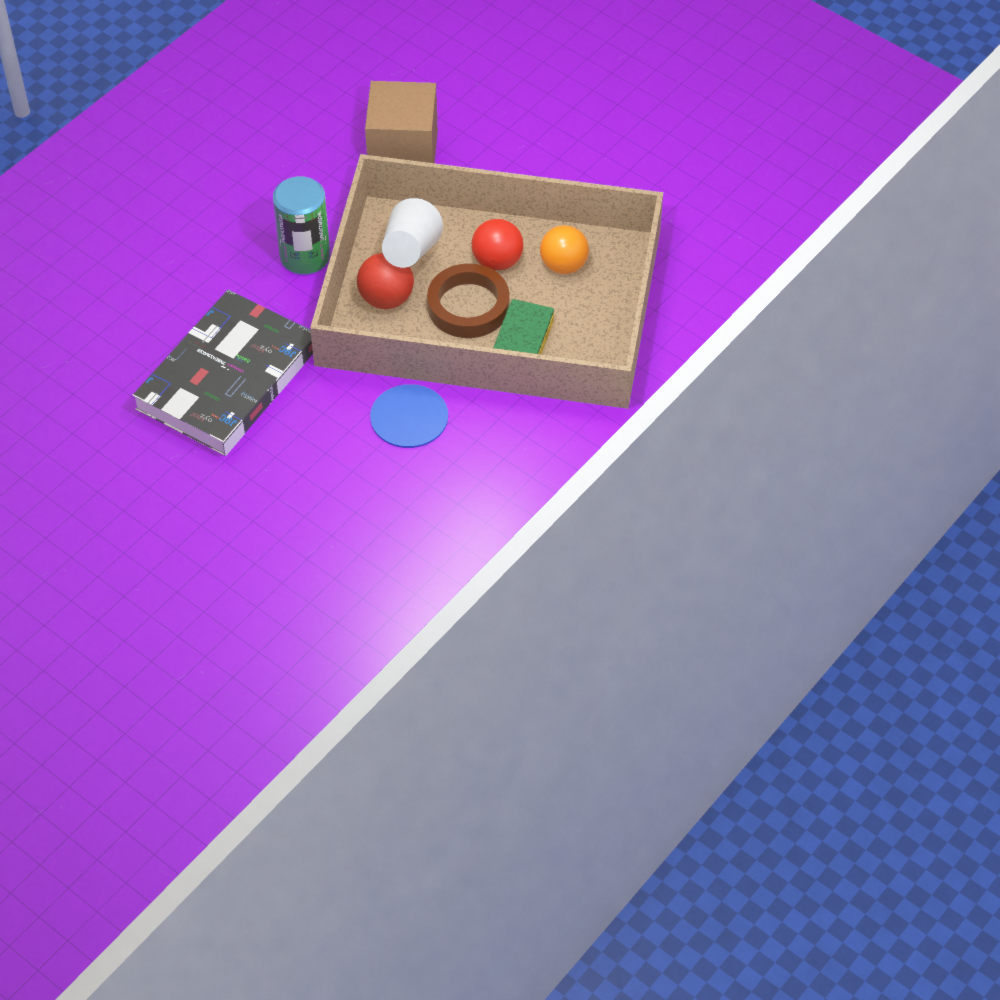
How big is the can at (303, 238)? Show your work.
True span ≈ 12.8 cm
Edge pixels: (296, 177), (307, 273)
Span in the image = √((307 − 296)² + (273 − 177)²) = 97 px
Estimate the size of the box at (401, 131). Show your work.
True span ≈ 10.3 cm
Edge pixels: (399, 158), (405, 82)
Span in the image = √((405 − 399)² + (158 − 82)²) = 76 px
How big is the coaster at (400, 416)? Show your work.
True span ≈ 9.5 cm
Edge pixels: (370, 416), (447, 416)
Span in the image = 447 − 370 = 77 px
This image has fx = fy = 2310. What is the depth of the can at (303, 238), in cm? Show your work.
Depth = focal length × true span ÷ span in the image = 2310 × 12.8 ÷ 97 = 304.8 cm
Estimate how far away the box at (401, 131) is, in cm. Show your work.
Depth = focal length × true span ÷ span in the image = 2310 × 10.3 ÷ 76 = 313.1 cm
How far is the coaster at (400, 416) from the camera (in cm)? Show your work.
Depth = focal length × true span ÷ span in the image = 2310 × 9.5 ÷ 77 = 285.0 cm
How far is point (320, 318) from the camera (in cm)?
287.6
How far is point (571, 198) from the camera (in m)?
3.016
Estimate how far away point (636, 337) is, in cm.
284.6
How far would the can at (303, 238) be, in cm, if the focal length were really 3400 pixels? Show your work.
Depth = focal length × true span ÷ span in the image = 3400 × 12.8 ÷ 97 = 448.7 cm
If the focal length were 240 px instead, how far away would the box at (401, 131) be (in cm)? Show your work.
Depth = focal length × true span ÷ span in the image = 240 × 10.3 ÷ 76 = 32.5 cm
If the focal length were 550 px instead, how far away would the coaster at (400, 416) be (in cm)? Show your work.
Depth = focal length × true span ÷ span in the image = 550 × 9.5 ÷ 77 = 67.9 cm
